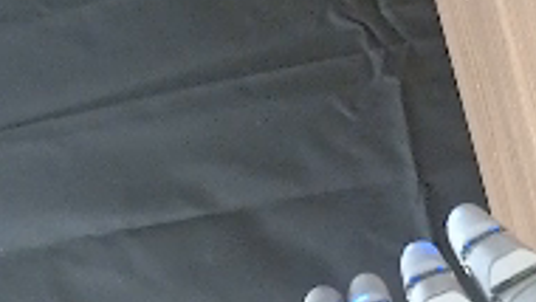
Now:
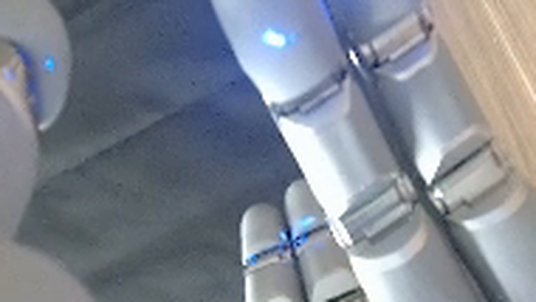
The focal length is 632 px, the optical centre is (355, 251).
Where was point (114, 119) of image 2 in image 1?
[154, 204]
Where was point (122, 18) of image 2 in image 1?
[194, 112]
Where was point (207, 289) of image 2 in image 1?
out of view
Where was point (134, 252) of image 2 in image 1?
out of view
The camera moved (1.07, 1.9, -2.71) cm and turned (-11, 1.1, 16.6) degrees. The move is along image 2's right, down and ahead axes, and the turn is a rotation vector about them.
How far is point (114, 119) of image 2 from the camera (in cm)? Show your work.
Match in image 1: (154, 204)
Lens distortion: small, but non-square pixels can throw off triangulation
Depth by eye: about 53.7 cm
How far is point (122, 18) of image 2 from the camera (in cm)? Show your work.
Match in image 1: (194, 112)
Lens distortion: small, but non-square pixels can throw off triangulation
Depth by eye: about 53.2 cm
